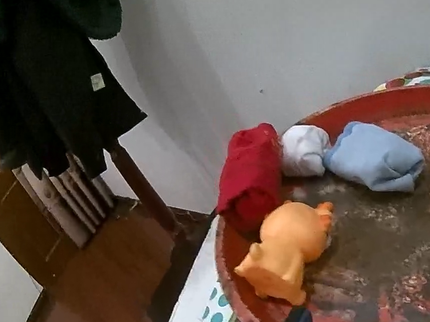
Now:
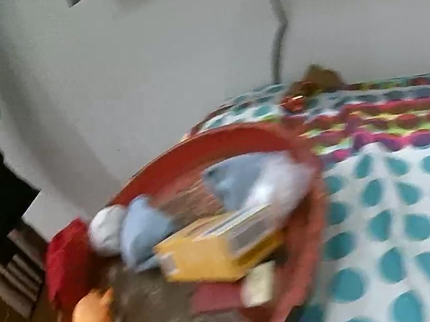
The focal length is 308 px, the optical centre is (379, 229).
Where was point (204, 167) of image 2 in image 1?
[417, 117]
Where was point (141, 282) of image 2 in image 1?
[361, 205]
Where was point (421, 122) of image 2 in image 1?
out of view
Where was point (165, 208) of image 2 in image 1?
hidden
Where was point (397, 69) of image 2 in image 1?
out of view
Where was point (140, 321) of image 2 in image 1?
[364, 245]
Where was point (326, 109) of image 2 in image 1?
out of view
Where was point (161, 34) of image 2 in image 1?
out of view
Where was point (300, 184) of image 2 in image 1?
out of view
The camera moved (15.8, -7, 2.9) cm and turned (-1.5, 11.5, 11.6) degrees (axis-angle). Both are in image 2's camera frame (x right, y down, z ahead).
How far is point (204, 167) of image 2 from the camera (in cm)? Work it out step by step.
Same point in image 1: (417, 117)
Lens distortion: too large to triangulate
Estimated depth ≈ 32.5 cm
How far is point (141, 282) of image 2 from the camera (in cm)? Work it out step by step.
Same point in image 1: (361, 205)
Lens distortion: too large to triangulate
Estimated depth ≈ 23.4 cm
